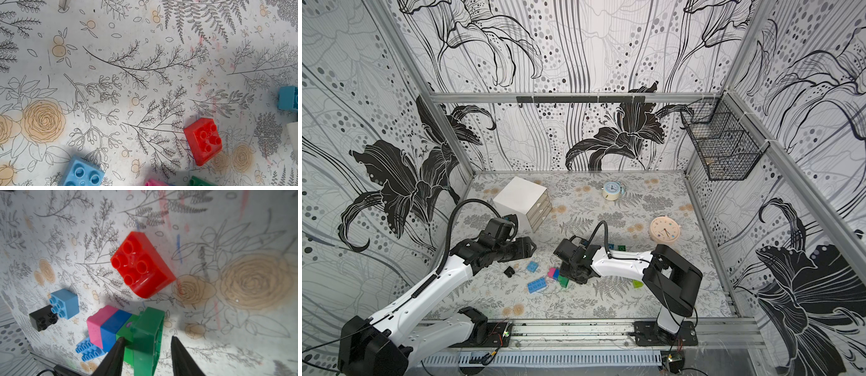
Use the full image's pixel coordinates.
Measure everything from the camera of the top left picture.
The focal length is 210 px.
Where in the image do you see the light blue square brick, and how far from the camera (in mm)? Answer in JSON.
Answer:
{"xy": [82, 182], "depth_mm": 181}

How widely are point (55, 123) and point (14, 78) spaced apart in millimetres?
54

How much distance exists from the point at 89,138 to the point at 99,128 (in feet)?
0.043

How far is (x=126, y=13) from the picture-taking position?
22.8 centimetres

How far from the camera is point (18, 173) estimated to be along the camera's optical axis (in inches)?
6.78

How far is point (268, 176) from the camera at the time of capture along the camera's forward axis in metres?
0.328

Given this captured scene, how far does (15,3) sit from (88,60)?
0.268 feet

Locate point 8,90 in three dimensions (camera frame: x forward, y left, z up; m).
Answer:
(0.171, 0.128, 0.002)

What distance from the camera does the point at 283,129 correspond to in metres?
0.346

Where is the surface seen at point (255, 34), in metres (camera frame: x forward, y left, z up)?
(0.323, -0.150, 0.078)

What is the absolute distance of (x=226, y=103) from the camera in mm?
293

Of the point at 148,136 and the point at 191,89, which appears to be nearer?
the point at 148,136

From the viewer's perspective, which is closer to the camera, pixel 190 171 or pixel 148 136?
pixel 148 136

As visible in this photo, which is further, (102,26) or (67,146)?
(102,26)

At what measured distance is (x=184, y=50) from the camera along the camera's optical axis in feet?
0.865

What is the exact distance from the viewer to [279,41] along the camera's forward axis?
34.8 cm

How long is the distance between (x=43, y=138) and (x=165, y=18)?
0.185 meters

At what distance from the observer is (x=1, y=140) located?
0.547 feet
